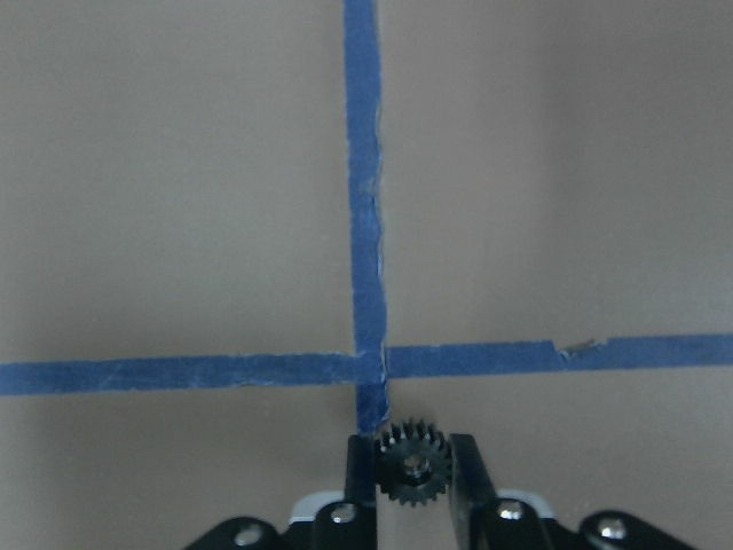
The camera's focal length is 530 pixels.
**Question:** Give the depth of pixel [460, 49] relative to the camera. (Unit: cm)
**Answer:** 14.8 centimeters

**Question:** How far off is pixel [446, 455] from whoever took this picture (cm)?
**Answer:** 14.6 centimeters

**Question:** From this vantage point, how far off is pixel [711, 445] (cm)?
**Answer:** 16.6 centimeters

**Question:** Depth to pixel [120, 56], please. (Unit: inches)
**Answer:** 5.8 inches

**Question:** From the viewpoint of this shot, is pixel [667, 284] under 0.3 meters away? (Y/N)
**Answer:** Y

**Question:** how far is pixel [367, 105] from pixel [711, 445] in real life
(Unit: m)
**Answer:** 0.149 meters

